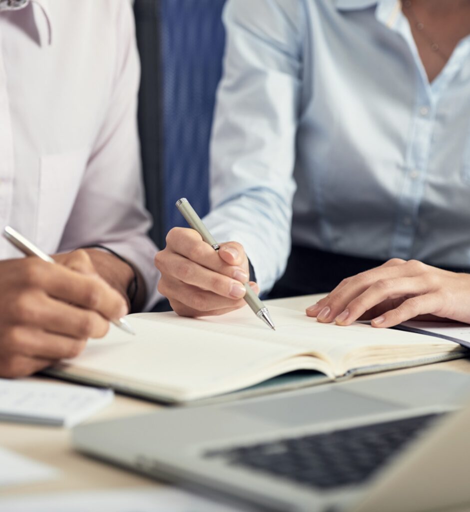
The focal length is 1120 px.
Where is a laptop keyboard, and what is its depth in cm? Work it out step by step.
Location: (327, 453)
Endpoints: (205, 455), (438, 416)
Size in pixels = sqrt((438 - 205)^2 + (455 - 416)^2) = 236 px
Physical size ≈ 11.9 cm
Distance = focal length * physical size / size in pixels = 1120 * 11.9 / 236 = 56.5 cm
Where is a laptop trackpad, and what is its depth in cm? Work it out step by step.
Location: (316, 408)
Endpoints: (237, 411), (403, 406)
Size in pixels = sqrt((403 - 237)^2 + (411 - 406)^2) = 166 px
Physical size ≈ 9.5 cm
Distance = focal length * physical size / size in pixels = 1120 * 9.5 / 166 = 64.1 cm
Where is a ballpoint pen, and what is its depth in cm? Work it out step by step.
Location: (44, 256)
Endpoints: (5, 229), (135, 333)
Size in pixels = sqrt((135 - 5)^2 + (333 - 229)^2) = 166 px
Physical size ≈ 10.9 cm
Distance = focal length * physical size / size in pixels = 1120 * 10.9 / 166 = 73.5 cm
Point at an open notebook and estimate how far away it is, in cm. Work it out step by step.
Location: (241, 352)
Endpoints: (51, 370), (465, 348)
Size in pixels = sqrt((465 - 51)^2 + (370 - 348)^2) = 415 px
Physical size ≈ 27.9 cm
Distance = focal length * physical size / size in pixels = 1120 * 27.9 / 415 = 75.3 cm
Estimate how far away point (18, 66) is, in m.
1.14
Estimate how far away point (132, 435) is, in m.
0.59
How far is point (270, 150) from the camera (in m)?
1.21
